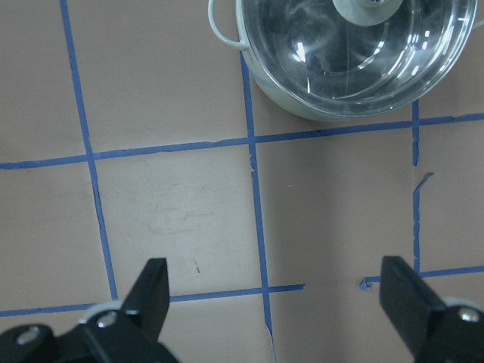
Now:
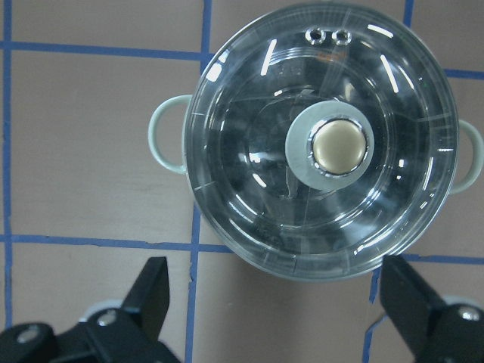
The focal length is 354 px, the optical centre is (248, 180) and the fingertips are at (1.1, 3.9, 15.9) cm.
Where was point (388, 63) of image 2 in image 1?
out of view
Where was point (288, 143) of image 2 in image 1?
out of view
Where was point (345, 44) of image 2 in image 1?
out of view
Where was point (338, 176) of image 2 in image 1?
[380, 2]
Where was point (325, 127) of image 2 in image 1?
out of view
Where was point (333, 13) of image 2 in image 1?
out of view
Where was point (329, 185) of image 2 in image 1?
[372, 20]
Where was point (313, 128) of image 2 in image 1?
out of view
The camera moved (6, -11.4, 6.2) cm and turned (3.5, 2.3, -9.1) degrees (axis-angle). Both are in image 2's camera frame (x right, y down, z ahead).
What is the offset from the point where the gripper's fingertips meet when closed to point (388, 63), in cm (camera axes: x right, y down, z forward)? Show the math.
In image 1: out of view, so can't triangulate
Depth ≈ 31.7 cm
Right of the camera = (x - centre x) · depth / focal length = (388 - 248) · 31.7 / 354 = 12.5 cm
Down from the camera = (y - centre y) · depth / focal length = (63 - 180) · 31.7 / 354 = -10.5 cm
From the fingertips = (right, down, depth) - fingertips = (12.5, -10.5, 31.7) - (1.1, 3.9, 15.9) = (11.4, -14.4, 15.8) cm
Between the fingers? no
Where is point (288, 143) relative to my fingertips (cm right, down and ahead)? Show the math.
In image 1: out of view, so can't triangulate
Depth ≈ 27.5 cm
Right of the camera = (x - centre x) · depth / focal length = (288 - 248) · 27.5 / 354 = 3.1 cm
Down from the camera = (y - centre y) · depth / focal length = (143 - 180) · 27.5 / 354 = -2.9 cm
From the fingertips = (right, down, depth) - fingertips = (3.1, -2.9, 27.5) - (1.1, 3.9, 15.9) = (2.0, -6.8, 11.6) cm
Between the fingers? no
